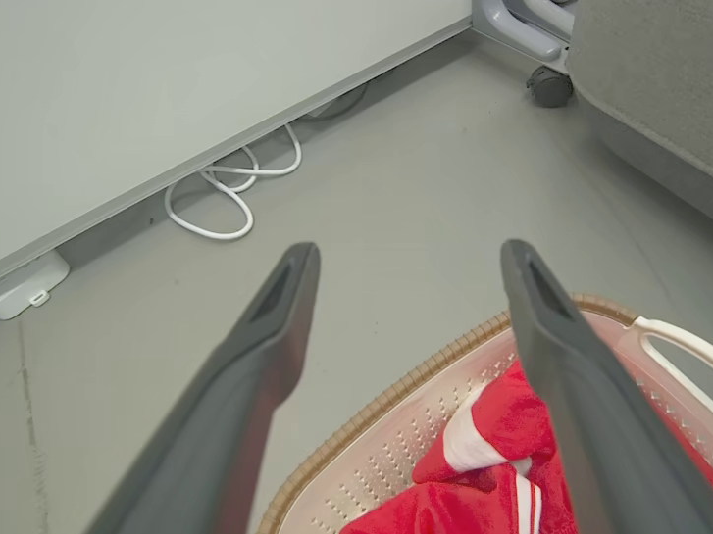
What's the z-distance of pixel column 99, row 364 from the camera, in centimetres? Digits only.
56.0
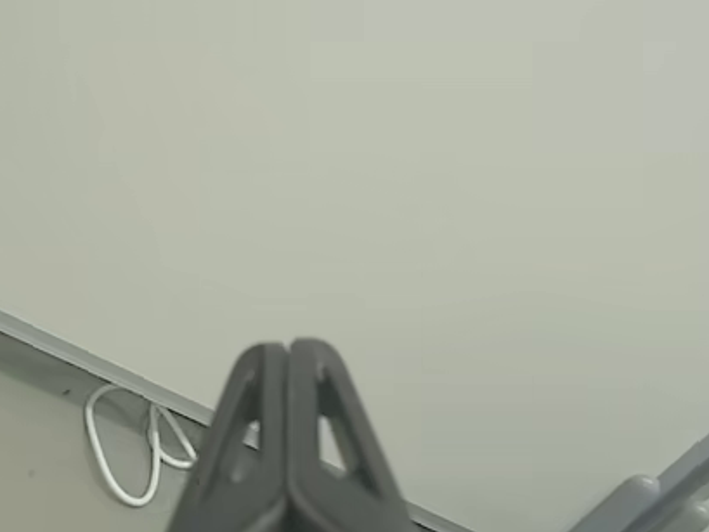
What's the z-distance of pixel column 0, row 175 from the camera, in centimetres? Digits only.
68.4
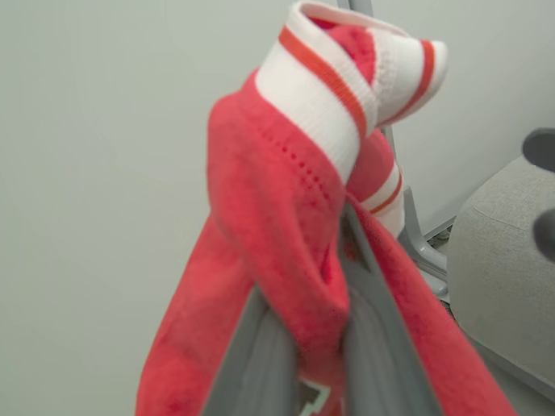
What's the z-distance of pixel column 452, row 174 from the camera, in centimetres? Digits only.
93.2
